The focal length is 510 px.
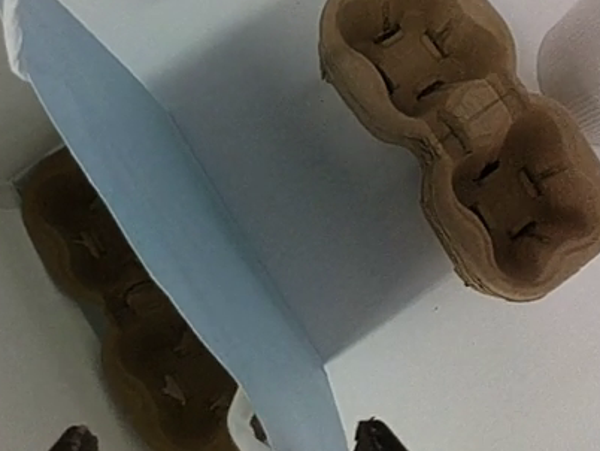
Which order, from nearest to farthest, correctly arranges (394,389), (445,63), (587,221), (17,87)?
(17,87) → (587,221) → (445,63) → (394,389)

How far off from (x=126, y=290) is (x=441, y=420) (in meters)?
0.236

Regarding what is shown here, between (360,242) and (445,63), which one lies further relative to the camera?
(360,242)

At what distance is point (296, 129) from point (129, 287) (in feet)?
0.511

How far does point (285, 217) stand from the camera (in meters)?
0.350

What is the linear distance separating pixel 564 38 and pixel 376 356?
0.260 metres

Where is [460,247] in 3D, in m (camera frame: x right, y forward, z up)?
(0.089, 0.277, -0.013)

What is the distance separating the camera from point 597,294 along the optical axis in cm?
35.1

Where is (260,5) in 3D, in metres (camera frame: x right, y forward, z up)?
(-0.027, 0.357, 0.163)

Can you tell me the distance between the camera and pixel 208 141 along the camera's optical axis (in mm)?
351

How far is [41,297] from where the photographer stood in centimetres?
26.5

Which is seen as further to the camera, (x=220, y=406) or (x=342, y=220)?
(x=342, y=220)

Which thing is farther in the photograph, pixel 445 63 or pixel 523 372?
pixel 523 372

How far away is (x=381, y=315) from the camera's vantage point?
0.348 meters

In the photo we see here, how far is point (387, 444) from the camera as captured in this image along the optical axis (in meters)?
0.086

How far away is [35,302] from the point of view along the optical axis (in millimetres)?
257

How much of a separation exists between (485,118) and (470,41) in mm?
56

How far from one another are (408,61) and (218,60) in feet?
0.444

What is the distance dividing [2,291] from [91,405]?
0.260 feet

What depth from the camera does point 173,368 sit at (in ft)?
1.032

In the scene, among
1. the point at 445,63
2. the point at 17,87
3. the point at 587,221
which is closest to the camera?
the point at 17,87

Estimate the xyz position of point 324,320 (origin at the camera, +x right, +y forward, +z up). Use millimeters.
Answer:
(17, 347, -64)

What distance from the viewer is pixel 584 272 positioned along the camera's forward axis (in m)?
0.352
